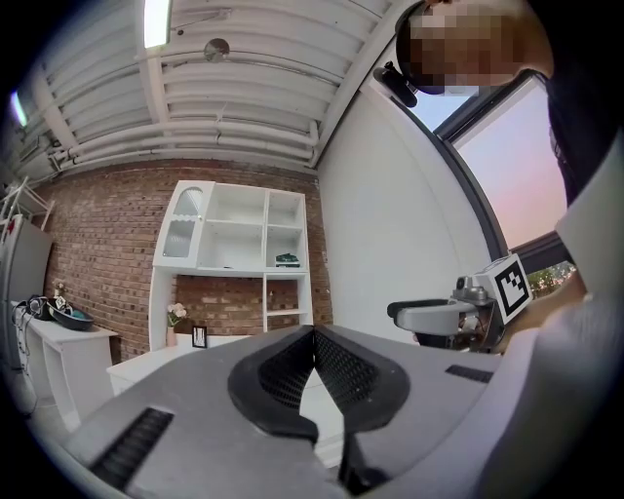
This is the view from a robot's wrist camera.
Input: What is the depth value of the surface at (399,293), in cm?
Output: 70.2 cm
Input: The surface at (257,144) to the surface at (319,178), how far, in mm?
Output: 821 mm
